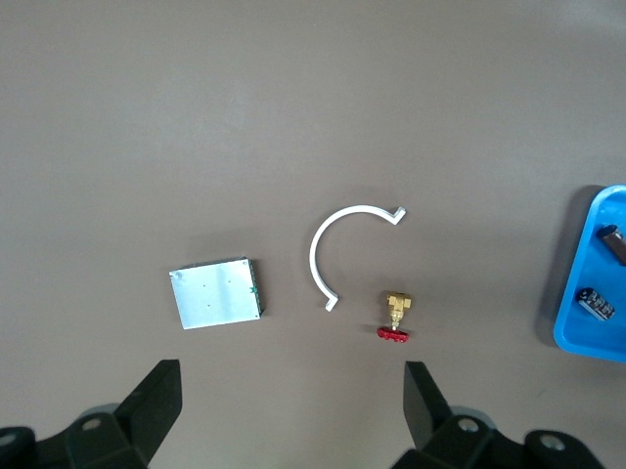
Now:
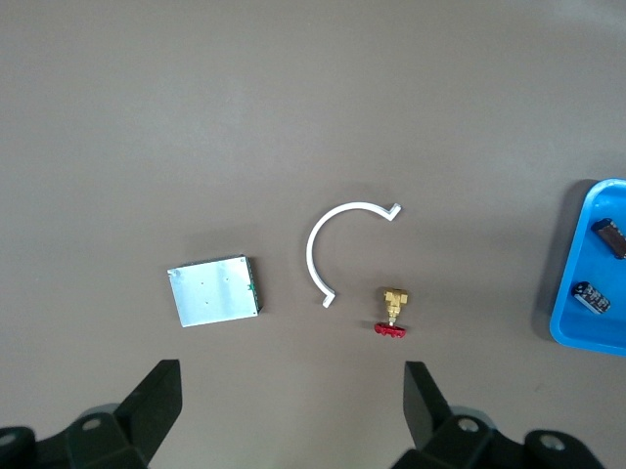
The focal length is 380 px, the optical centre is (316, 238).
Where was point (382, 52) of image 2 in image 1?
[389, 54]
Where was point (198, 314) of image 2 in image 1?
[199, 316]
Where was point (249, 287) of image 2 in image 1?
[252, 290]
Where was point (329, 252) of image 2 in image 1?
[332, 255]
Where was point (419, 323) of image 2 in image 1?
[422, 328]
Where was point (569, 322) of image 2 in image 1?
[573, 329]
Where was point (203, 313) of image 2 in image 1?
[205, 315]
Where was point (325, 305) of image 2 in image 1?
[328, 308]
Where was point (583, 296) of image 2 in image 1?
[587, 302]
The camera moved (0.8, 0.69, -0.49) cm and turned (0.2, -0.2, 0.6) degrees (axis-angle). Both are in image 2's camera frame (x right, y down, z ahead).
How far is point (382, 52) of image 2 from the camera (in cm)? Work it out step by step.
In image 1: (389, 54)
Lens distortion: small
Corrected for the turn = (389, 54) rotated by (-0.2, 0.2, -0.6) degrees = (388, 55)
Shift in x = 388 - 382 = 6 px, too small to triangulate
Depth ≈ 56.4 cm
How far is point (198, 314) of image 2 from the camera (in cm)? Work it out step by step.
In image 1: (199, 316)
Lens distortion: small
Corrected for the turn = (199, 316) rotated by (-0.2, 0.2, -0.6) degrees = (201, 319)
Shift in y = 319 - 314 = 5 px, too small to triangulate
Depth ≈ 61.2 cm
